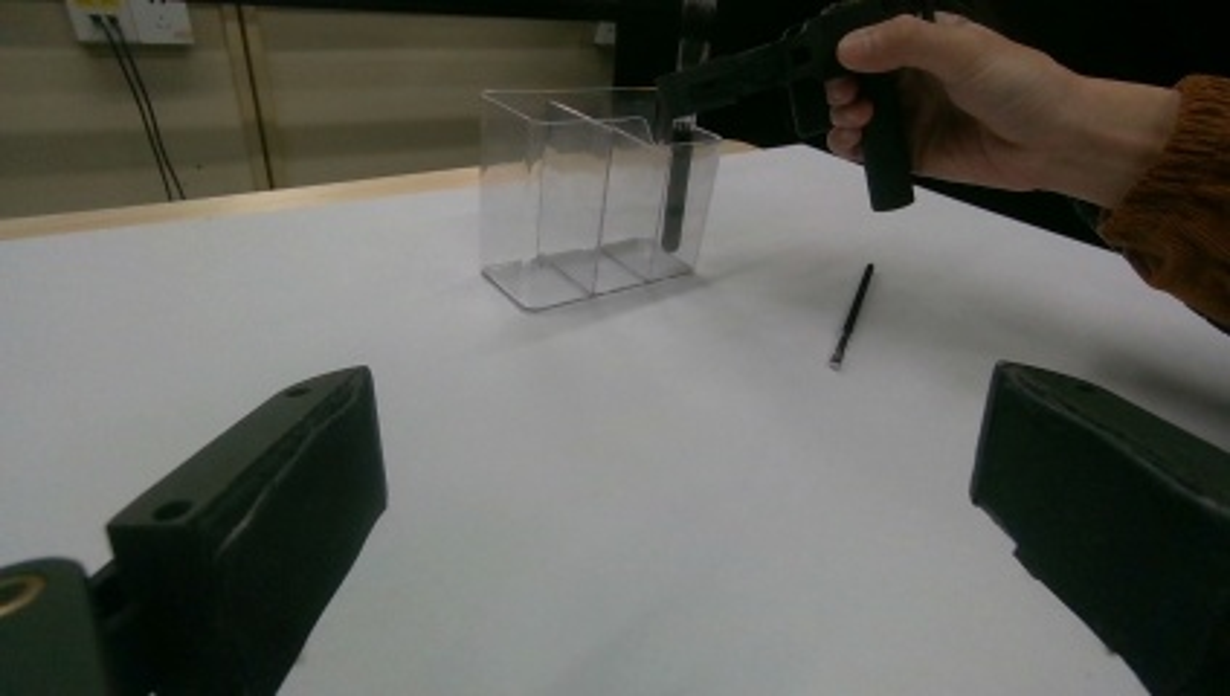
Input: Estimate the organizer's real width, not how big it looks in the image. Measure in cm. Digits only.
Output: 13.0
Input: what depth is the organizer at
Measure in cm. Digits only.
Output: 32.0
